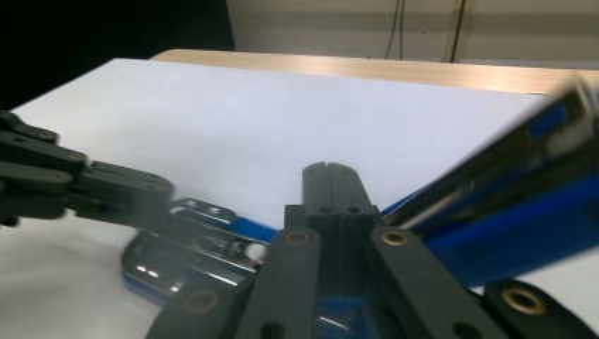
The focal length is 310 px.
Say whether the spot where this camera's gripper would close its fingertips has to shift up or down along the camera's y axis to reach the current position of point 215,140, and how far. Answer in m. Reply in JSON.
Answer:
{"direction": "up", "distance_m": 0.030}

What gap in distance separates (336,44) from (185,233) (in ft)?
4.42

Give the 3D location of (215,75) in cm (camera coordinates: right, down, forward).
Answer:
(-9.9, -11.1, 36.3)

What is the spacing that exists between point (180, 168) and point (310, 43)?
1296 mm

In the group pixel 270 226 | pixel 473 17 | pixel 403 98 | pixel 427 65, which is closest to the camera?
pixel 270 226

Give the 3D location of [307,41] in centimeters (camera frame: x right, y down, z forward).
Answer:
(3.7, -57.8, 139.1)

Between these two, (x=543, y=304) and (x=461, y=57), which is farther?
(x=461, y=57)

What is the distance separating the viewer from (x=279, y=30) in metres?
1.40

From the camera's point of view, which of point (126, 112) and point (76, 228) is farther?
point (126, 112)

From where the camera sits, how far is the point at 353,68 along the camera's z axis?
1.253 ft

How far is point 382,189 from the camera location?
189 millimetres

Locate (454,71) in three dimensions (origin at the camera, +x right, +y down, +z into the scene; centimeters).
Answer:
(17.4, -11.0, 34.3)

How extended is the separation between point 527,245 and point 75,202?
0.544ft

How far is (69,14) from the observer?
66.7cm

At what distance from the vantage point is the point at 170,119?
0.30m

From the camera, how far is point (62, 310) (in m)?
0.16

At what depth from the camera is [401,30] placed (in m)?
1.23

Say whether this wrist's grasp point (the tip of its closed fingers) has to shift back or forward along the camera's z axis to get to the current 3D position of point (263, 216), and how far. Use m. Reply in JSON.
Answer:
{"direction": "forward", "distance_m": 0.073}

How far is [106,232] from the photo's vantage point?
7.63 inches

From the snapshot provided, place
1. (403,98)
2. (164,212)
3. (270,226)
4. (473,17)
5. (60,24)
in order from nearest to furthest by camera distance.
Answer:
(164,212) < (270,226) < (403,98) < (60,24) < (473,17)

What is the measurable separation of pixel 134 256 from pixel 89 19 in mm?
778

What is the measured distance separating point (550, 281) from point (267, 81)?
28.2 centimetres

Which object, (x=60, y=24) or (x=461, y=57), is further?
(x=461, y=57)

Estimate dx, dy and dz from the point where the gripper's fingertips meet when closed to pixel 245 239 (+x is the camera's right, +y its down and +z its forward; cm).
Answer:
(-3.4, 2.7, 3.2)

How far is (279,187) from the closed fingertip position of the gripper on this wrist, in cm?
9.4

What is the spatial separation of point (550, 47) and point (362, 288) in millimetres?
1427

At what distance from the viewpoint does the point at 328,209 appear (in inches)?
3.05
